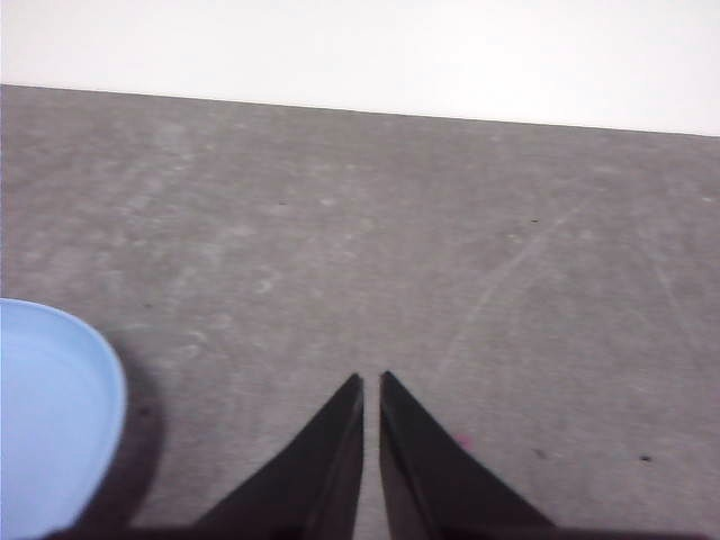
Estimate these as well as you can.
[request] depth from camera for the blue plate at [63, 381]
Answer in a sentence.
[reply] The z-distance from the camera to the blue plate at [63, 381] is 26cm.
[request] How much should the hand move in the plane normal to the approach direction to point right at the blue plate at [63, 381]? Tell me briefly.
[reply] Move the gripper 16cm to the left and 8cm down.
